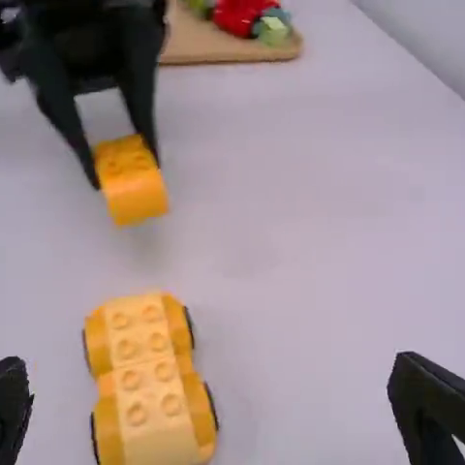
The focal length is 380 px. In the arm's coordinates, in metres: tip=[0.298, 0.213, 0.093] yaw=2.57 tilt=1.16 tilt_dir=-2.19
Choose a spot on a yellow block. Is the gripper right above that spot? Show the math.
Yellow block: pixel (128, 173)
Where the gripper would land: (193, 457)
Offset right in the image ≈ -0.040 m
Offset up in the image ≈ 0.124 m
Image right, in the arm's axes = (cos(yaw), sin(yaw)) = (cos(2.57), sin(2.57)) = (-0.841, 0.541)
Image up, in the arm's axes = (-sin(yaw), cos(yaw)) = (-0.541, -0.841)
Move = offset right * image right + offset up * image up = -0.040 * (-0.841, 0.541) + 0.124 * (-0.541, -0.841) = (-0.033, -0.126) m
Target = tip + move = (0.298, 0.213) + (-0.033, -0.126) = (0.265, 0.087) m
Distance to move = sqrt((-0.033)^2 + (-0.126)^2) = 0.130 m
Lined up (within 0.02 m)? 0.130 >= 0.02, so no
